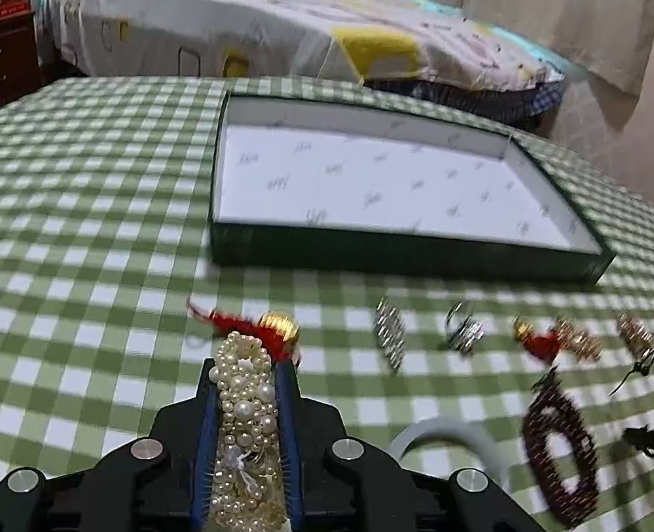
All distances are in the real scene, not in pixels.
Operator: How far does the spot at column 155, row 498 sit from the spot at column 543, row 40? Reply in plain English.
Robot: It's about 188.6 centimeters.
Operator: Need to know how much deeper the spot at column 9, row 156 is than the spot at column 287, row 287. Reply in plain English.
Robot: Depth difference is 5.1 centimeters.
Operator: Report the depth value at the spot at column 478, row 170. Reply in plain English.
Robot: 40.7 centimeters.
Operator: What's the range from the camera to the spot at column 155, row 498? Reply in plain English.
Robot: Estimated at 6.2 centimeters.
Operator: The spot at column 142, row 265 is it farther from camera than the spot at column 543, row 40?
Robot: No.
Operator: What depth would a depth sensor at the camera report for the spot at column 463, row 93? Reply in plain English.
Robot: It's 88.9 centimeters away.
